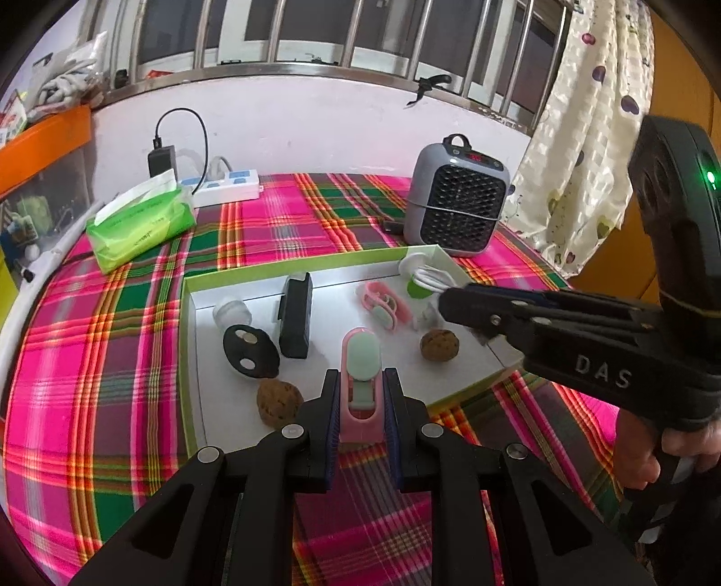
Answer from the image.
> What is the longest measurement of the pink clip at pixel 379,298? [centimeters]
4.8 cm
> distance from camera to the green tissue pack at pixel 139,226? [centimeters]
23.0 cm
